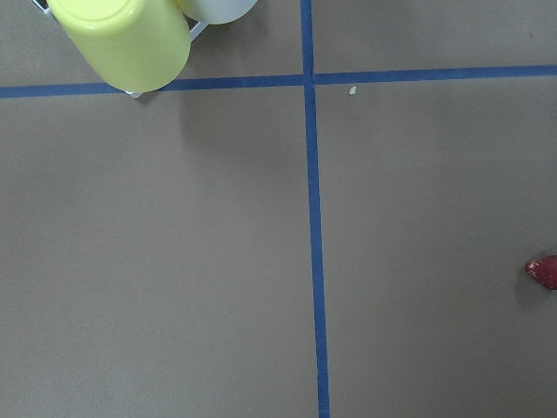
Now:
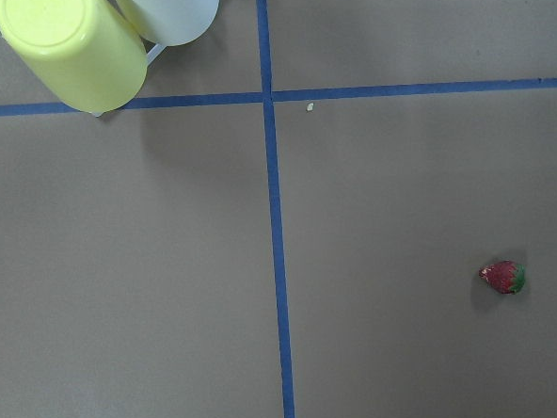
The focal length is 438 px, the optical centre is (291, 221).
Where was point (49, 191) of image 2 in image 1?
[87, 173]
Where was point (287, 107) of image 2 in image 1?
[329, 91]
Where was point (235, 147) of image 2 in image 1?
[274, 131]
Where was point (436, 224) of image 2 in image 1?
[481, 215]
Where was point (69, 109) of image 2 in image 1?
[108, 90]
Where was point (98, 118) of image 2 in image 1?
[136, 99]
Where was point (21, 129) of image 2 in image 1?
[59, 110]
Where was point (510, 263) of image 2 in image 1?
out of view
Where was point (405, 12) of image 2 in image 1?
out of view
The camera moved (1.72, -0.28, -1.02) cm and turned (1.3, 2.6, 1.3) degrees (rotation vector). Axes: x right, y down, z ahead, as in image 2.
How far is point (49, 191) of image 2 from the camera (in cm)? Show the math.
In image 1: (87, 173)
Lens distortion: small
With the camera's turn undone = (87, 173) rotated by (-1.3, -2.6, -1.3) degrees = (62, 187)
Disparity in x = 62 - 49 = 13 px
Pixels from centre = 62 - 291 = -229 px
Depth = (focal length * move right - pixels from centre * move ahead) / disparity = (438 * 1.72 - (-229) * (-1.02)) / 13 = (753.36 - 233.58) / 13 = 519.78 / 13 = 40.0 cm
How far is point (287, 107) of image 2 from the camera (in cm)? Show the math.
In image 1: (329, 91)
Lens distortion: small
With the camera's turn undone = (329, 91) rotated by (-1.3, -2.6, -1.3) degrees = (306, 101)
Disparity in x = 306 - 287 = 19 px
Pixels from centre = 306 - 291 = 15 px
Depth = (focal length * move right - pixels from centre * move ahead) / disparity = (438 * 1.72 - 15 * (-1.02)) / 19 = (753.36 - (-15.3)) / 19 = 768.66 / 19 = 40.5 cm
